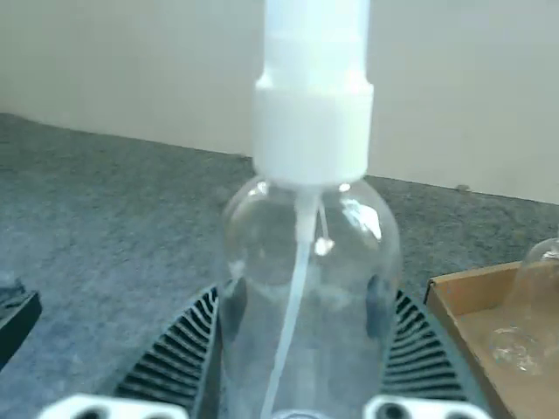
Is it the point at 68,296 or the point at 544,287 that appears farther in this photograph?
the point at 68,296

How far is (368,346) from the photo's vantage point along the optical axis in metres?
0.093

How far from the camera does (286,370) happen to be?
92mm

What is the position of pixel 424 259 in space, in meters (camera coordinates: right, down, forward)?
(0.118, 0.044, 0.346)

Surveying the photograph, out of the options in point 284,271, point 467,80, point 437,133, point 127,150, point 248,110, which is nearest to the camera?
point 284,271

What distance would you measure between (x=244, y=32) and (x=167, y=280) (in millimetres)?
266

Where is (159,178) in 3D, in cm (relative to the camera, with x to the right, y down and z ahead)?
(-15.7, -3.8, 47.4)

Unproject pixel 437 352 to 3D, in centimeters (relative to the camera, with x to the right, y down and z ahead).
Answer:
(3.3, 3.2, 9.0)

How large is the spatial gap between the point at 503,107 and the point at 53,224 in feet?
1.495

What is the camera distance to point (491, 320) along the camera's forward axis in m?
0.288

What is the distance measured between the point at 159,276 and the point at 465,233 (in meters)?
0.282

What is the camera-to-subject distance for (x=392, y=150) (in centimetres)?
43.3

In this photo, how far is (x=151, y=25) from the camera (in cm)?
45.0

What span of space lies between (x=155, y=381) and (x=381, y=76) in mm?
371

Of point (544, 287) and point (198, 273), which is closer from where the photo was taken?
point (544, 287)

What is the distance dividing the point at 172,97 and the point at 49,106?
0.228 m

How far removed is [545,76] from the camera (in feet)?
1.120

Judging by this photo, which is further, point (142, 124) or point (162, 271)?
point (142, 124)

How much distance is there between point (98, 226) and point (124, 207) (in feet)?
0.120

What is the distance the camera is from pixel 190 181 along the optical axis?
46.6cm

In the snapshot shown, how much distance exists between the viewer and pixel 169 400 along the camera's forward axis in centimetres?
7.9

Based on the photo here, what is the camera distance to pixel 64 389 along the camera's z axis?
0.258 metres

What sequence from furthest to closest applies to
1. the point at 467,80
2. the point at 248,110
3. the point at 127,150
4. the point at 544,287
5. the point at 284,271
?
the point at 127,150 → the point at 248,110 → the point at 467,80 → the point at 544,287 → the point at 284,271
